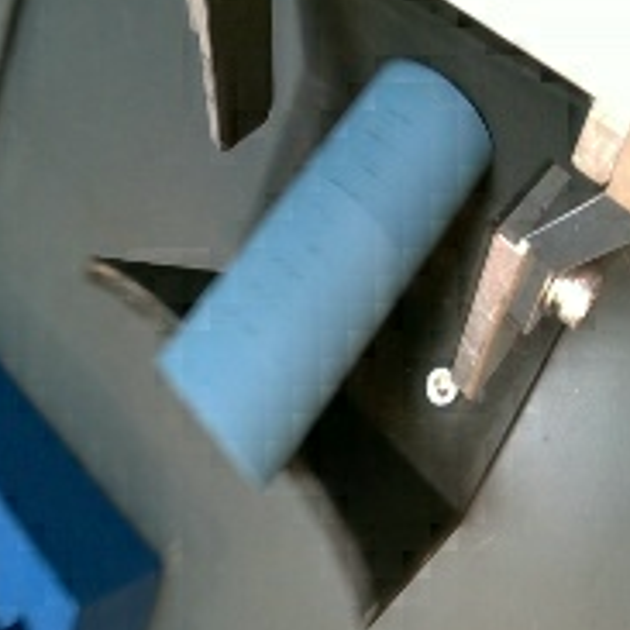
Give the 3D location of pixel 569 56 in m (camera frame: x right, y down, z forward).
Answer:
(0.034, -0.026, 0.072)

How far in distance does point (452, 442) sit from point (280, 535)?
0.277ft

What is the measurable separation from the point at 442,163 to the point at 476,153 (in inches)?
0.51

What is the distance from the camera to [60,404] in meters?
0.304

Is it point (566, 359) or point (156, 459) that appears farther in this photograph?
point (156, 459)

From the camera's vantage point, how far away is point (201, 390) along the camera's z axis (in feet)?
0.440

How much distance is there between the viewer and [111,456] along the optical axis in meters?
0.281

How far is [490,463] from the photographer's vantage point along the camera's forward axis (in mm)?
176

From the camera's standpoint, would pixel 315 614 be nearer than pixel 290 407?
No

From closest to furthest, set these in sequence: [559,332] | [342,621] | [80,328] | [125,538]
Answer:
[559,332] → [342,621] → [125,538] → [80,328]

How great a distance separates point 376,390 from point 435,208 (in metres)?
0.062

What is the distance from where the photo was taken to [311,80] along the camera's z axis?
0.212 m

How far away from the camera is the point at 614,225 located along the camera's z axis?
0.307 ft

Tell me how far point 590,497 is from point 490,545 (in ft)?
0.113

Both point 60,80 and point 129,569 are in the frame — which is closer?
point 129,569

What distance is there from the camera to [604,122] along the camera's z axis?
0.093 m

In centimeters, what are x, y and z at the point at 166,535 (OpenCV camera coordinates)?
(-7.2, 8.1, 26.0)

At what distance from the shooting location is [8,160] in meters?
0.331

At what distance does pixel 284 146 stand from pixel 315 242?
83mm

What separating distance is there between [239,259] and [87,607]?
147 mm

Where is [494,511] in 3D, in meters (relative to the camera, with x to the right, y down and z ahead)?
(0.061, 0.050, 0.181)

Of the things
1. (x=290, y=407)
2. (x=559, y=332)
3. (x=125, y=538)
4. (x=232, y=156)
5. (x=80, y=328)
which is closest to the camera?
(x=290, y=407)

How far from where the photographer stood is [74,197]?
298 mm
